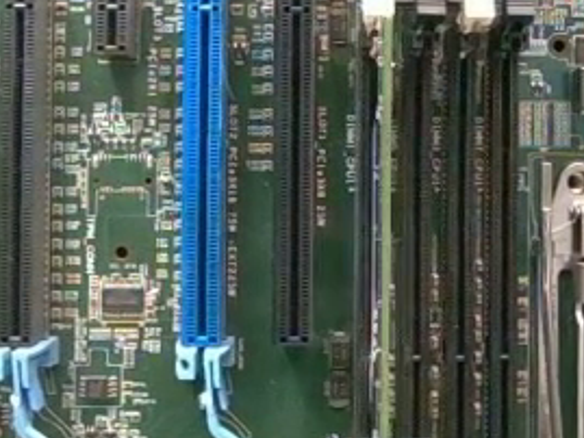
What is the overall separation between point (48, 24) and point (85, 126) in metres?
0.025

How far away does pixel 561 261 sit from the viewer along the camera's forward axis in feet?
0.652

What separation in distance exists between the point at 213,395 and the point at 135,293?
30 mm

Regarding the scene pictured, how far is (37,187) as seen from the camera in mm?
198

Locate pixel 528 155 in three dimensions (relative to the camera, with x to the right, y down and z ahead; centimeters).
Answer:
(5.6, -1.5, 20.0)

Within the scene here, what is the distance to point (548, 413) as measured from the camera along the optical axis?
0.201 m

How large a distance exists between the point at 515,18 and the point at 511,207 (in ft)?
0.146

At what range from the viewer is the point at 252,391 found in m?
0.204

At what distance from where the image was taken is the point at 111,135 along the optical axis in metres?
0.201

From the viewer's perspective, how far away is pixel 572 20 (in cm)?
19.8

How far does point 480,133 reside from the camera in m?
0.197

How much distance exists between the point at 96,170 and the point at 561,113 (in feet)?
0.361

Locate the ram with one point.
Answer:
[385, 224]

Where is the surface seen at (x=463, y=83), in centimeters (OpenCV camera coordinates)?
(4.0, -3.2, 19.6)

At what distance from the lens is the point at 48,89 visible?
199 mm
